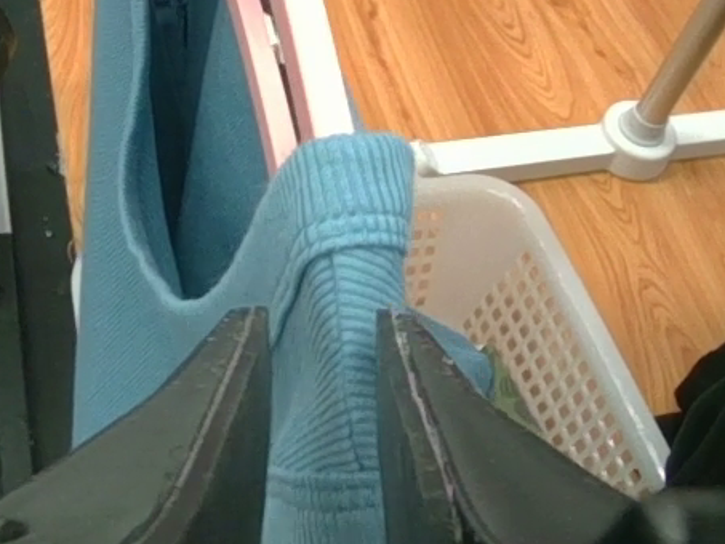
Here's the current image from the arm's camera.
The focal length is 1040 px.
the surface at (x=722, y=199) depth estimate:
778 millimetres
closest to lens, the surface at (x=538, y=170) or the surface at (x=487, y=319):
the surface at (x=487, y=319)
straight-line distance the surface at (x=528, y=260) to the surface at (x=600, y=362):
79 millimetres
